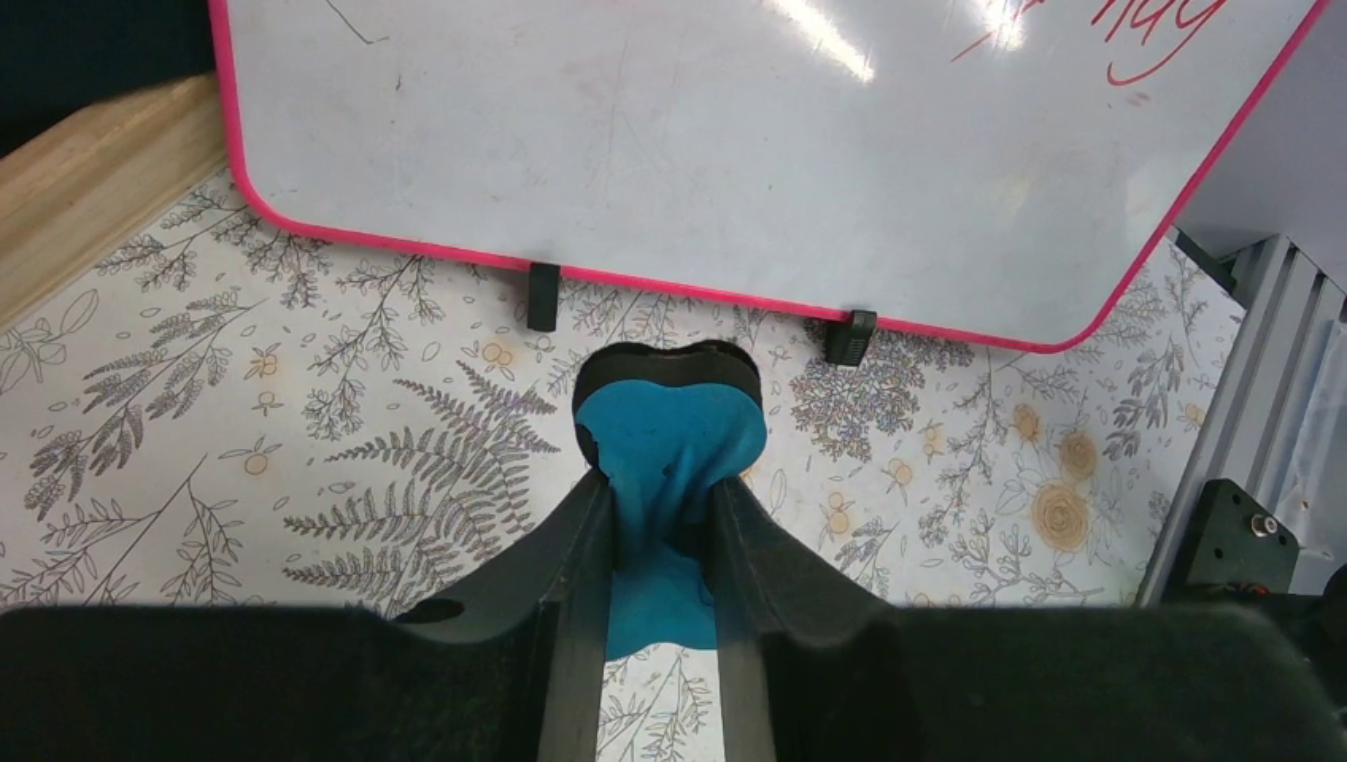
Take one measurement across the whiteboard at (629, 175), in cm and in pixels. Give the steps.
True span: about 42.1 cm
Opposite edges: (237, 175), (1198, 175)
Span in the image = 1198 - 237 = 961 px
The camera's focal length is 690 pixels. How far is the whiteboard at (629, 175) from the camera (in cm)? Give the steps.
Distance = focal length * true span / span in the image = 690 * 42.1 / 961 = 30.2 cm
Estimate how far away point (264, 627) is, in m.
0.033
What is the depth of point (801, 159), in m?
0.292
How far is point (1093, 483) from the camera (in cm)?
39.8
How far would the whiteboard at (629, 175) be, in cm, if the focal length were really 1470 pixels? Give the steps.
Distance = focal length * true span / span in the image = 1470 * 42.1 / 961 = 64.4 cm
